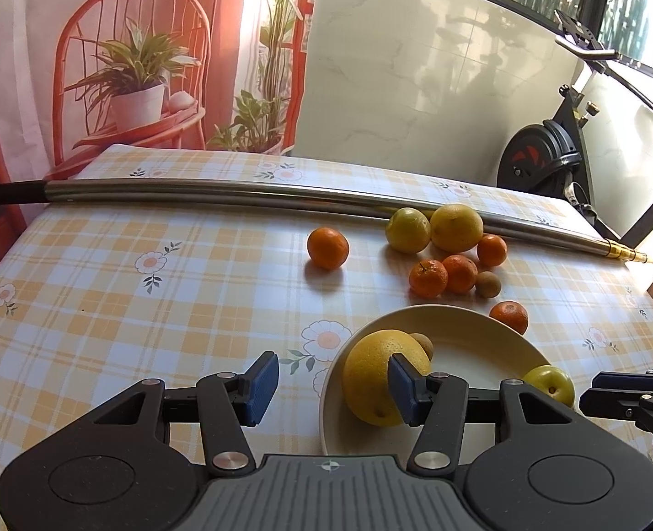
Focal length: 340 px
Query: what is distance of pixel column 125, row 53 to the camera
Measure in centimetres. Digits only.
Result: 47.8
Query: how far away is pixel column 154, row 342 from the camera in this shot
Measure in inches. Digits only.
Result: 8.8
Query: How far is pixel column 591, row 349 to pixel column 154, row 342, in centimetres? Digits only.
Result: 41.4
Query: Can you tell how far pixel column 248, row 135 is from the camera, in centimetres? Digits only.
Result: 98.0
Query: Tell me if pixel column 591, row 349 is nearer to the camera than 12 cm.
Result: no
